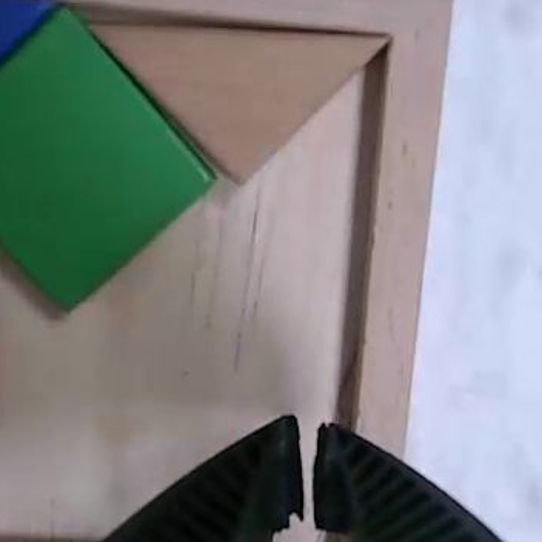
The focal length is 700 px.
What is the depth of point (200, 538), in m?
0.096
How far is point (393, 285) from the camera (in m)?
0.125
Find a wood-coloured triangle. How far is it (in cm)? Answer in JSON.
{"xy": [239, 88], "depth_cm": 11.5}
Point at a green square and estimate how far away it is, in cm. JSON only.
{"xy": [60, 157], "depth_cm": 11.6}
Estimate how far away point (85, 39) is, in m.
0.111
